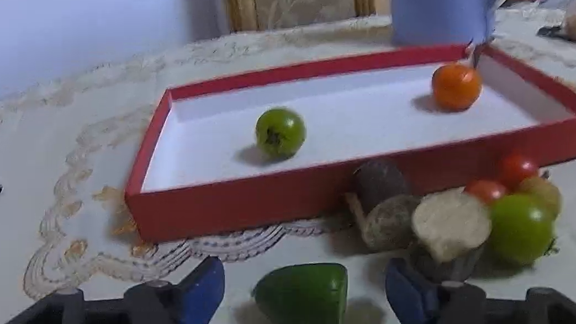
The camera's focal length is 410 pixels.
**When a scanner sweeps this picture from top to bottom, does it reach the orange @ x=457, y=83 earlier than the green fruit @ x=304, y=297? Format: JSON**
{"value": "yes"}

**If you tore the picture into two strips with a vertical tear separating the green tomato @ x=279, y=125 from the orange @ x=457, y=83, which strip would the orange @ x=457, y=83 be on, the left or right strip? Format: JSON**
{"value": "right"}

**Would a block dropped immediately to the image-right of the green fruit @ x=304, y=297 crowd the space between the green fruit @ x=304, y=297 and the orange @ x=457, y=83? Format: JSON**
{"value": "yes"}

